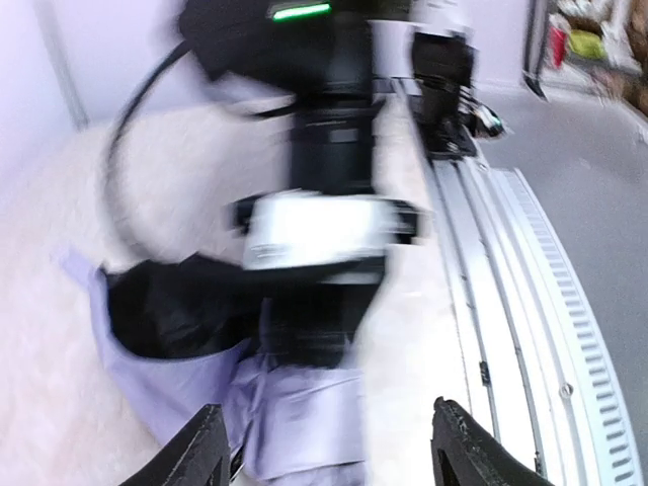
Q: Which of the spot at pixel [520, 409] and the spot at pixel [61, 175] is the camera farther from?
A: spot at pixel [61, 175]
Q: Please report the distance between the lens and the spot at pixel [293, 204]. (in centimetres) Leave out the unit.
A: 14.1
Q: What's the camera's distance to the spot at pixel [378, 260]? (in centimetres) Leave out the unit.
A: 11.6
